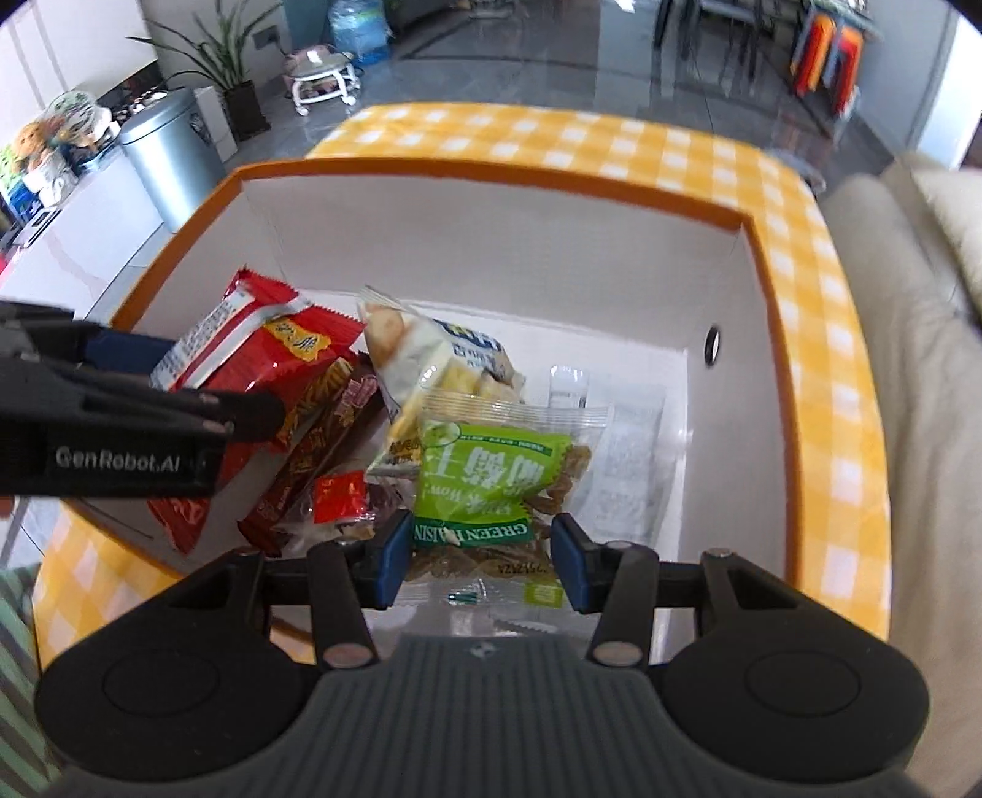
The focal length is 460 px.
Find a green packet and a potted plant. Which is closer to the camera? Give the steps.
Green packet: pixel (479, 469), depth ≈ 13.6 cm
Potted plant: pixel (223, 65), depth ≈ 110.3 cm
Depths: 13.6 < 110.3
Closer: green packet
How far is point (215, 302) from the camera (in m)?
0.242
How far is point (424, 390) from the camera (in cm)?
18.7
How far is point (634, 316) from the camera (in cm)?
25.9
